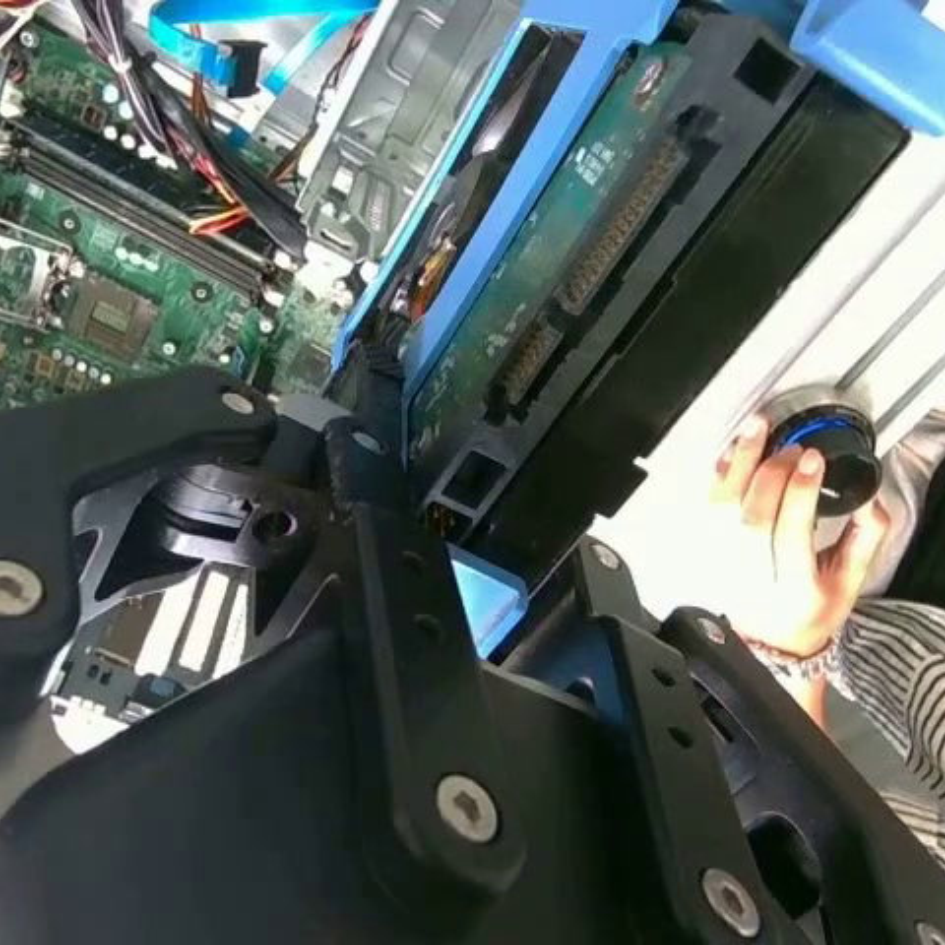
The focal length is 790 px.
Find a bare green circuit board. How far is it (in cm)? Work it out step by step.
Pixel: (526, 276)
Edge pixels: (416, 457), (674, 45)
Apparent size = √((674 − 416)² + (457 − 45)²) = 486 px
Actual size ≈ 6.9 cm
Depth = focal length × actual size ÷ apparent size = 790 × 6.9 ÷ 486 = 11.2 cm
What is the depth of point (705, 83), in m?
0.093
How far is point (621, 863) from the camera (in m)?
0.073
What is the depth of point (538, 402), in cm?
11.4
